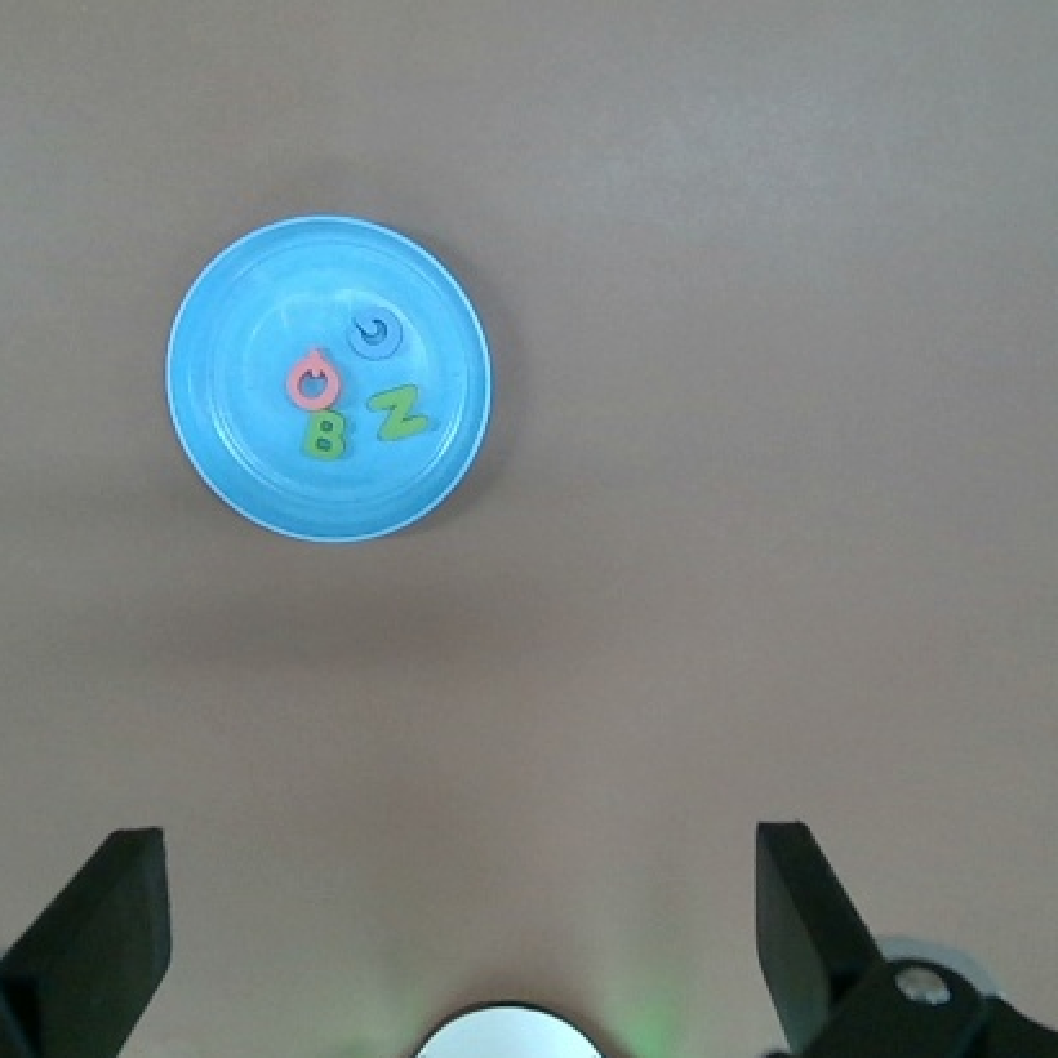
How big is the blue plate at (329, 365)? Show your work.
True size ≈ 19.6 cm
Edges: (330, 218), (330, 540)
Apparent size = 540 - 218 = 322 px
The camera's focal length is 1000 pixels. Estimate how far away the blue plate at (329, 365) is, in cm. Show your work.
Depth = focal length * true size / apparent size = 1000 * 19.6 / 322 = 60.9 cm
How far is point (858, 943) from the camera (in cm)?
11.5
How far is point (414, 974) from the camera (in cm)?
70.5
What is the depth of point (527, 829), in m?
0.682
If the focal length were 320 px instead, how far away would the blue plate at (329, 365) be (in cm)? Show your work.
Depth = focal length * true size / apparent size = 320 * 19.6 / 322 = 19.5 cm
